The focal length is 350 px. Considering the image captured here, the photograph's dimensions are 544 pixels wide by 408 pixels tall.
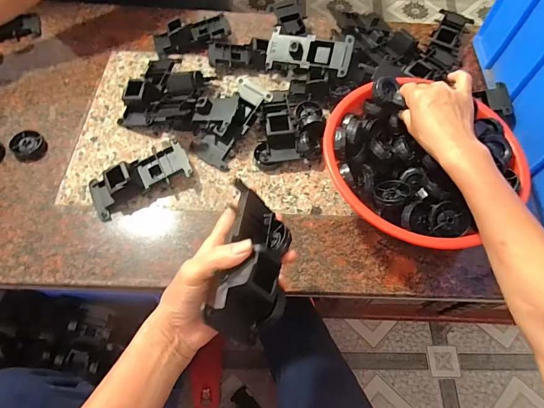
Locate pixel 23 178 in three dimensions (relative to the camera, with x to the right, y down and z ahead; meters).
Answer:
(-0.378, -0.040, 0.553)

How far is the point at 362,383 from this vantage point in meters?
0.986

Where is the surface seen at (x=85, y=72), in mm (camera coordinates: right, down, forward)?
(-342, -242, 651)

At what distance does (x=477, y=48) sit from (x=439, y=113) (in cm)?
42.0

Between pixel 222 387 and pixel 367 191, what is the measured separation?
766 millimetres

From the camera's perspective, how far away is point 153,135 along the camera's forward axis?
590 millimetres

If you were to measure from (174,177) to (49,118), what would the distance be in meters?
0.256

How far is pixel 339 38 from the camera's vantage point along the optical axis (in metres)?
0.615

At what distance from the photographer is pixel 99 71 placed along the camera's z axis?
65.5 centimetres

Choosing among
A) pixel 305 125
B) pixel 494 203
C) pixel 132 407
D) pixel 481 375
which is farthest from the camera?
pixel 481 375

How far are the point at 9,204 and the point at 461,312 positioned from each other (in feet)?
3.271

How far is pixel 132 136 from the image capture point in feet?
1.930

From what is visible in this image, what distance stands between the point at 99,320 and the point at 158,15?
2.114 ft

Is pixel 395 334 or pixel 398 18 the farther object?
pixel 398 18

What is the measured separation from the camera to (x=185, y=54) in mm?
676

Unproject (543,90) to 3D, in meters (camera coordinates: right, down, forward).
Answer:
(0.409, -0.171, 0.507)

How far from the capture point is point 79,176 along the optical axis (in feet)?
1.808

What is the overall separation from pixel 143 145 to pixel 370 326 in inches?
32.93

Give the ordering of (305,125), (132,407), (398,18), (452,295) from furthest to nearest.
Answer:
(398,18) → (305,125) → (452,295) → (132,407)

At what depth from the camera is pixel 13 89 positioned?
24.76 inches

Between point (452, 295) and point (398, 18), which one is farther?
point (398, 18)

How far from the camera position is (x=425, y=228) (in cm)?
44.7

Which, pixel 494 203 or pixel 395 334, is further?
pixel 395 334
